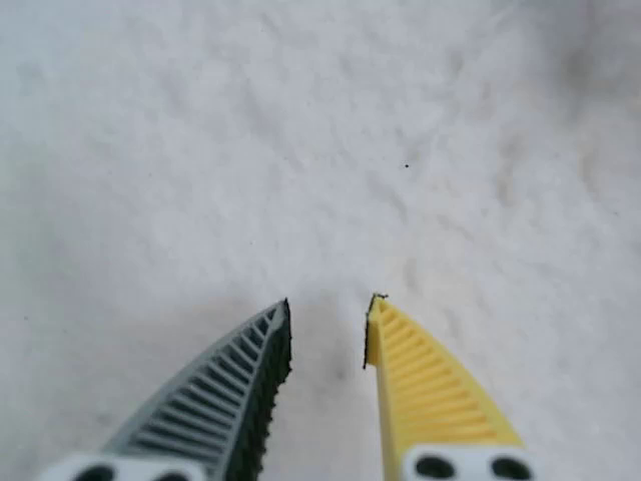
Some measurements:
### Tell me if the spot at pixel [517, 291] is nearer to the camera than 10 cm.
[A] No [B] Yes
A

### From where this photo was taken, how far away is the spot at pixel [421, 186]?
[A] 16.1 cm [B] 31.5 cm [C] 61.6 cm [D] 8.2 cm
A

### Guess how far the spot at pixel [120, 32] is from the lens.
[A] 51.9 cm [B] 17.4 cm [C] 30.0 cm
B

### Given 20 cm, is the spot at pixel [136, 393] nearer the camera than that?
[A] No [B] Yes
B

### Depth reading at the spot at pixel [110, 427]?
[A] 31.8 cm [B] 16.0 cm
B

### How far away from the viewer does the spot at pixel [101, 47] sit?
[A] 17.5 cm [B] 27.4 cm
A

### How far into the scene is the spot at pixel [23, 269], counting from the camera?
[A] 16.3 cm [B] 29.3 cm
A

